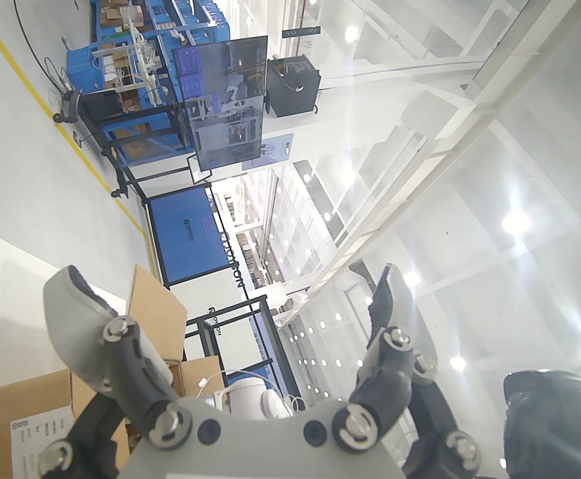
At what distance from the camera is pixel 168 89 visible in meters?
2.57

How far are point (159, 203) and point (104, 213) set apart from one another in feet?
5.10

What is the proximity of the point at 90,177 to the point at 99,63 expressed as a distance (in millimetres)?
1212

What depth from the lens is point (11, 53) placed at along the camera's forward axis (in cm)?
125.9

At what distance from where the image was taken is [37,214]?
1.25m

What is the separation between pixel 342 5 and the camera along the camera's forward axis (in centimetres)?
331.2

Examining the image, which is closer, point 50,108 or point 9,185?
point 9,185

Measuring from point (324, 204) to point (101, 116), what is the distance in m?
4.07

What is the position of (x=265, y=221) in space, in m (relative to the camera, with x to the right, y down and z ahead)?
(-0.558, -0.412, 5.626)

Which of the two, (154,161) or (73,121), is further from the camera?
(154,161)

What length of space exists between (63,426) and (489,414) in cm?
539.9

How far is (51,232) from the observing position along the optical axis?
1.34 metres

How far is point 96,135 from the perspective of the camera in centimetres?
223.8

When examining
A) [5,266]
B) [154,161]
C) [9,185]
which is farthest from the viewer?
[154,161]

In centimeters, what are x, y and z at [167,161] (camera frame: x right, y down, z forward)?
(-165.6, -105.7, 325.6)

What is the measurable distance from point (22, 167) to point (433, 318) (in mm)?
5440

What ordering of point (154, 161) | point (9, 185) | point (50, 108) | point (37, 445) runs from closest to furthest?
point (37, 445) < point (9, 185) < point (50, 108) < point (154, 161)

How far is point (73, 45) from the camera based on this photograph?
7.413ft

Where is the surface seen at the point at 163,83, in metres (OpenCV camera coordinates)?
(-1.342, -1.668, 2.568)

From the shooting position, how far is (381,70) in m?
3.03

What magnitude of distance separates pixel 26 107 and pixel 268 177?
3.99m

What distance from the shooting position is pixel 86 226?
5.839 ft

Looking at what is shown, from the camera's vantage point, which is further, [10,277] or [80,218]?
[80,218]
